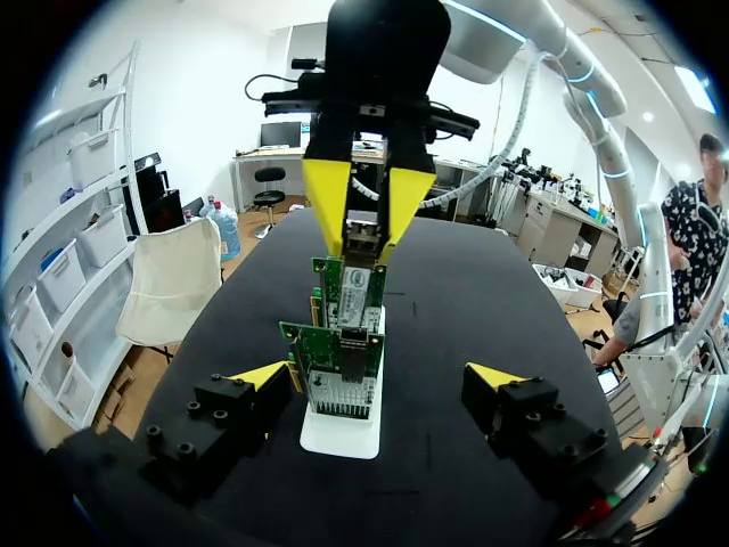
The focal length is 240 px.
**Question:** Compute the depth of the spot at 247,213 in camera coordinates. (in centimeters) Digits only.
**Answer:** 256.5

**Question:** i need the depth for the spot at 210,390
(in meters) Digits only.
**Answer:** 0.057

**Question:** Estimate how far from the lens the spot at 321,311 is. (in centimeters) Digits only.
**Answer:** 22.9

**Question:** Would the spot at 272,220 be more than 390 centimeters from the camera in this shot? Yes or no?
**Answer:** no

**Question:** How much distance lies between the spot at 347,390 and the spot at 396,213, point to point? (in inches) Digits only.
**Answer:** 5.3

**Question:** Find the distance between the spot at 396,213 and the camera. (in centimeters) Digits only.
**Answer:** 10.1

